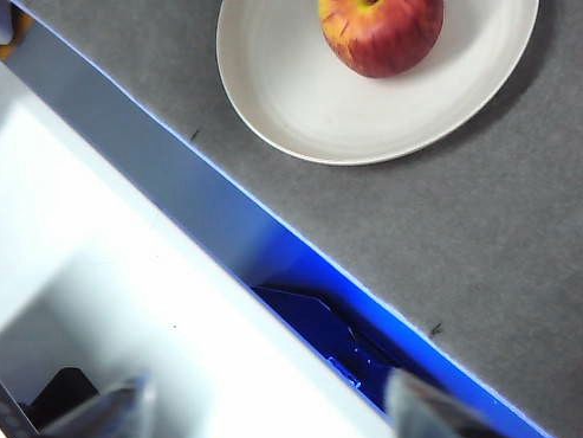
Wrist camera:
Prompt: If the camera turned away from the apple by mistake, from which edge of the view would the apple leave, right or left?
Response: right

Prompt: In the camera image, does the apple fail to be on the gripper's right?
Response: no

